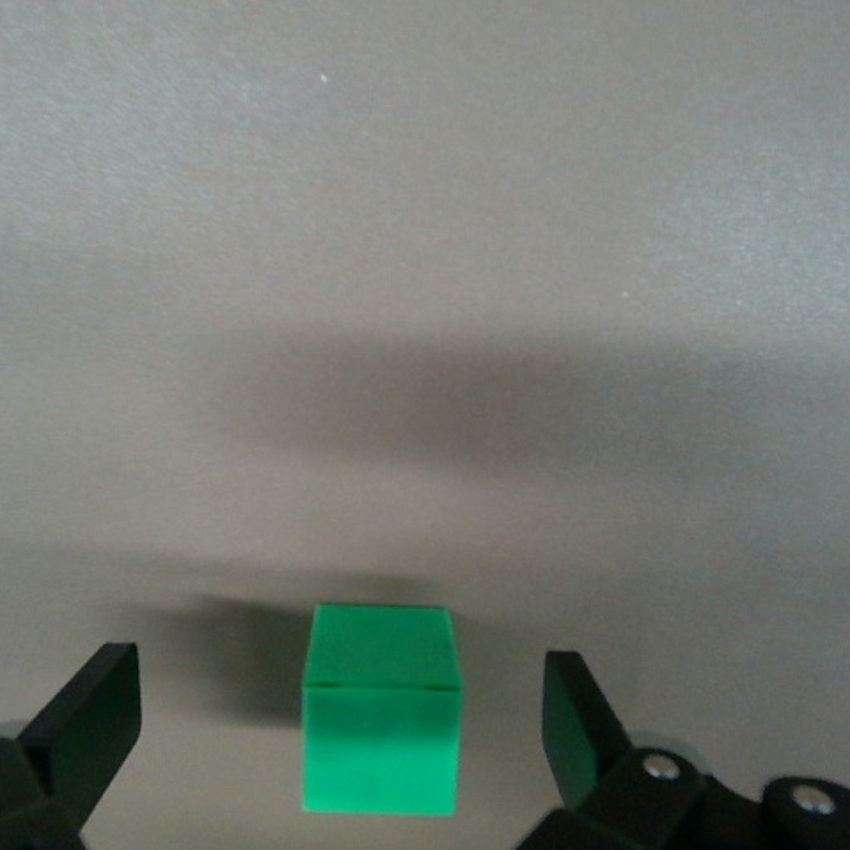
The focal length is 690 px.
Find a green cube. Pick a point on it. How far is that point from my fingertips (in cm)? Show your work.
Where the fingertips would meet: pixel (342, 693), depth ≈ 16.4 cm
Green cube: pixel (380, 733), depth ≈ 14.1 cm
Forward = object depth - fingertip depth = 14.1 - 16.4 = -2.3 cm
Right of the fingertips ≈ 0.9 cm
Down from the fingertips ≈ 0.0 cm
Distance = √(forward² + right² + down²) = √((-2.3)² + 0.9² + 0.0²) = 2.5 cm
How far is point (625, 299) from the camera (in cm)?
15.5
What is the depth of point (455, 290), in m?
0.154
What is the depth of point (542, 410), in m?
0.161
